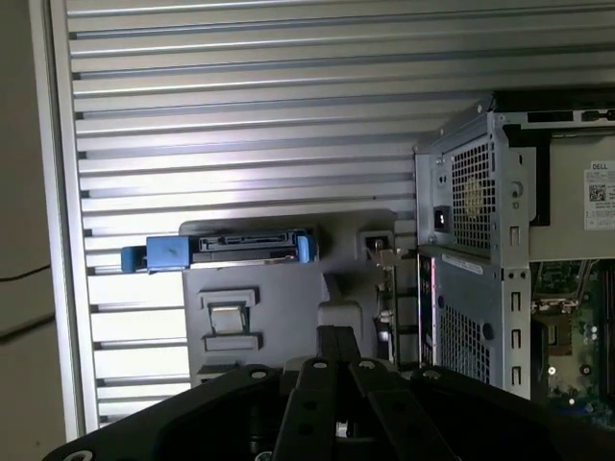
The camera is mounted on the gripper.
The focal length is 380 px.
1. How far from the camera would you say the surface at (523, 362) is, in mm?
219mm.
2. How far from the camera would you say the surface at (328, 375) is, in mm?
111mm.
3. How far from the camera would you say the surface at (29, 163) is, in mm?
1183mm.
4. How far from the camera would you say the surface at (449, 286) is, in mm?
300mm.
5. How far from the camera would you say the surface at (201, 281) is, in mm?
382mm.
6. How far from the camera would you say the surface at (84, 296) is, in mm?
390mm.
